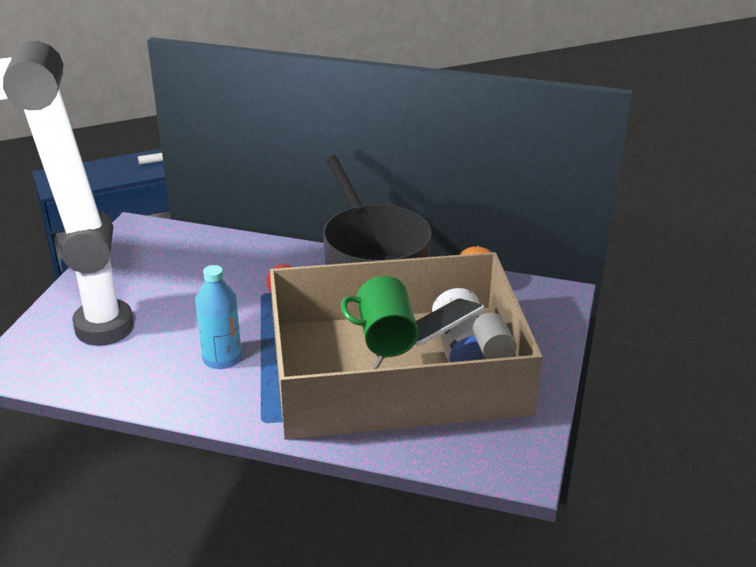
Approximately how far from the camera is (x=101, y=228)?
163.8 cm

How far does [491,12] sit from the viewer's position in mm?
4864

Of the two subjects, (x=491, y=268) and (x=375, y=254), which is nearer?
(x=491, y=268)

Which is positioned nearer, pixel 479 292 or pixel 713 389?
pixel 479 292

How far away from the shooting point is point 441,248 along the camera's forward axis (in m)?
2.203

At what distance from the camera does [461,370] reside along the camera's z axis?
150.4 cm

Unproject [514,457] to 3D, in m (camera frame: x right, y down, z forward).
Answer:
(0.207, 0.265, 1.502)

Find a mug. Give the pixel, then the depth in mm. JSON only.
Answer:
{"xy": [381, 305], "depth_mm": 1541}

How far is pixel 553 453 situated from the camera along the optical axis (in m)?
1.510

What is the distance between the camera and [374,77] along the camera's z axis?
201.9cm

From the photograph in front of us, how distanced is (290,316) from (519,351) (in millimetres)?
416

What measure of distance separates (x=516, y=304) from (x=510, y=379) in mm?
152

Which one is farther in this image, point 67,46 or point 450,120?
point 67,46

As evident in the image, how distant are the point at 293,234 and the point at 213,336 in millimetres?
692

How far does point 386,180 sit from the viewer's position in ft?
7.039

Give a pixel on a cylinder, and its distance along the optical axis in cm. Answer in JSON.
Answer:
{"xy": [494, 336], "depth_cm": 152.2}

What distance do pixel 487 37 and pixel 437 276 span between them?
3424 mm

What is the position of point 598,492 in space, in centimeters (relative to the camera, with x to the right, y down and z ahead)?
(57.0, 54.1, 256.1)

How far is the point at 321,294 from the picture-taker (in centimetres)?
174.9
